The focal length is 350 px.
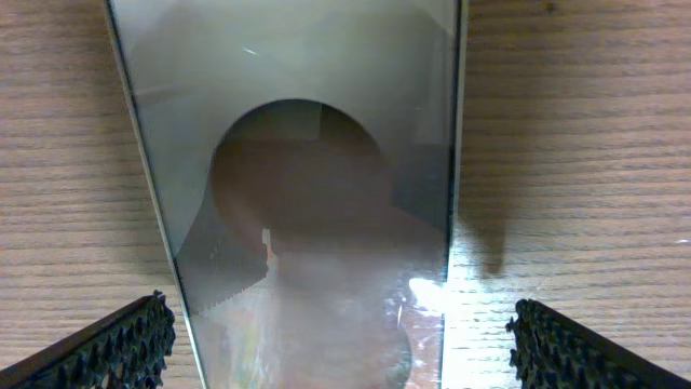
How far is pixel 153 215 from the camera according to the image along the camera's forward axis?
101 mm

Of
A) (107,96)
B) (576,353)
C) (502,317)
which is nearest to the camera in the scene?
(576,353)

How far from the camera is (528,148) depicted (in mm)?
93

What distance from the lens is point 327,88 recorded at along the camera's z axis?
0.081 meters

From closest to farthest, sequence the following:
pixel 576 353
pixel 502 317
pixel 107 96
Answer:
pixel 576 353, pixel 107 96, pixel 502 317

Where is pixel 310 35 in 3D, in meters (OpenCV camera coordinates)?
(-0.008, -0.035, 0.077)

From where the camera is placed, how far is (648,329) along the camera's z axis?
0.112 m

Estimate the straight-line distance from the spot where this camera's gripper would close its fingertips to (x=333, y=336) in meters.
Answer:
0.016

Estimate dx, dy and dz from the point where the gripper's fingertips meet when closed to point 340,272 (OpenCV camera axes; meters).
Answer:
(-0.001, -0.012, 0.004)

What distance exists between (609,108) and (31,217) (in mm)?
163

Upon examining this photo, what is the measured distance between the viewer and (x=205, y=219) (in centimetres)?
9.4

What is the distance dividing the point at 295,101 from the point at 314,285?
0.170ft

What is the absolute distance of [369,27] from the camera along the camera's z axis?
7.6cm

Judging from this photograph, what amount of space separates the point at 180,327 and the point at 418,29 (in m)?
0.113

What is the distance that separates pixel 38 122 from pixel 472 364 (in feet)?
0.488

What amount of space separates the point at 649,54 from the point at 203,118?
0.359 feet

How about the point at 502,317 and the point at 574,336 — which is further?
the point at 502,317

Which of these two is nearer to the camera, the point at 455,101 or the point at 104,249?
the point at 455,101

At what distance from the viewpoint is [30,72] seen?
0.289ft

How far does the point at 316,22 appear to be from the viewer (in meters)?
0.076

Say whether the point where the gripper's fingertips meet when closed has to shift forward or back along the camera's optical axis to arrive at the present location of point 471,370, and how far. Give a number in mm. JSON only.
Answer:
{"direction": "forward", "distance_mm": 24}

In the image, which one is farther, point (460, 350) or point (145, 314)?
point (460, 350)

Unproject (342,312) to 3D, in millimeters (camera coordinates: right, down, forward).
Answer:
(-1, 35, 104)

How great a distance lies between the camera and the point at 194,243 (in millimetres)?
96

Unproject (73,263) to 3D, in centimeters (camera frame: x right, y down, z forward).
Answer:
(-8.4, 2.1, 10.7)

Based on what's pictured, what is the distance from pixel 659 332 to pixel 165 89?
0.163 metres

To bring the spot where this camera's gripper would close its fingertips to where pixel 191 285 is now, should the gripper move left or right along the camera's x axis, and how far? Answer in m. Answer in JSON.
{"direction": "left", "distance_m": 0.044}
